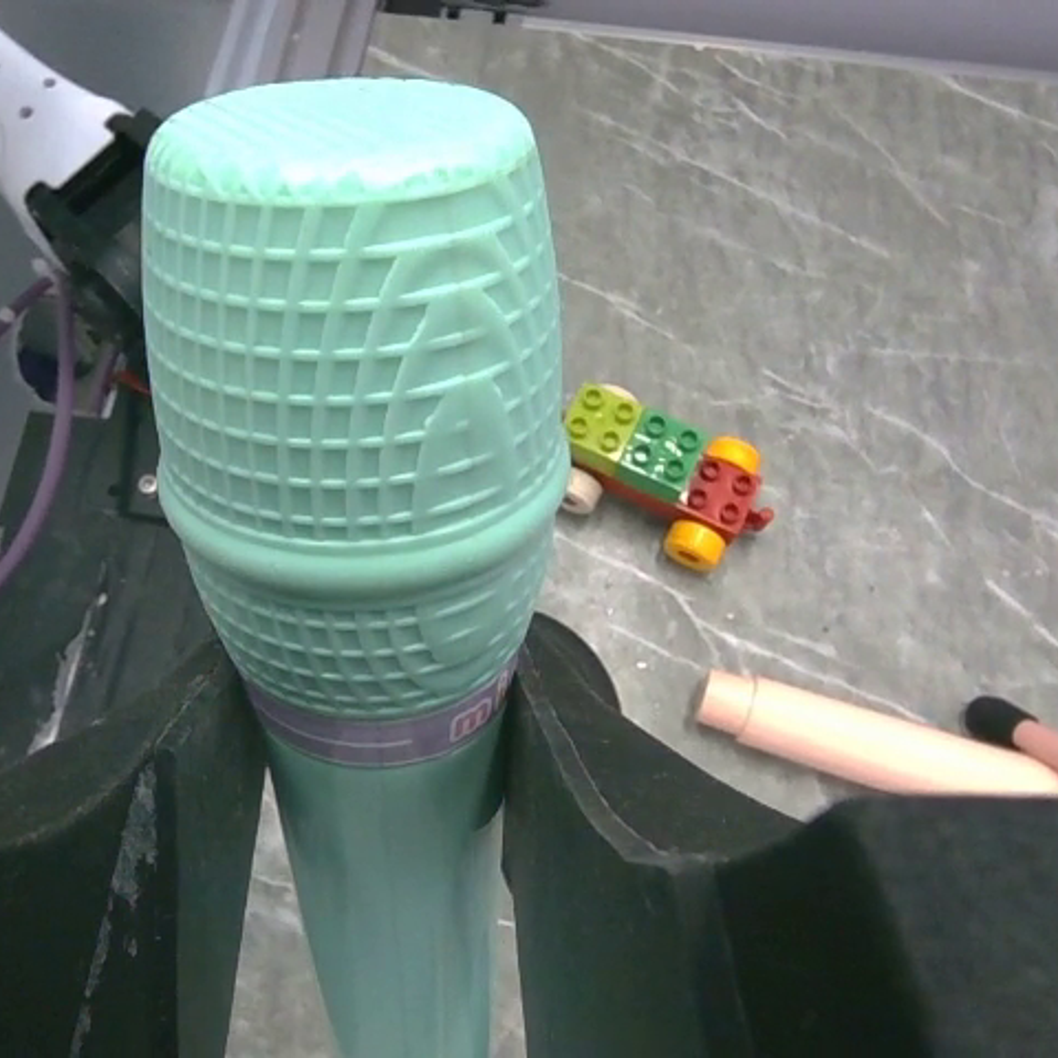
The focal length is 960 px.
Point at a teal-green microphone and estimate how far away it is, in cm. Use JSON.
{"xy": [347, 225], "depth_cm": 7.6}
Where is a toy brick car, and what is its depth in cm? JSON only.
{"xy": [646, 461], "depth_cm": 43.6}
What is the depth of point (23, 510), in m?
0.493
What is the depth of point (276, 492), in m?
0.088
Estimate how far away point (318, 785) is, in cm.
12.0
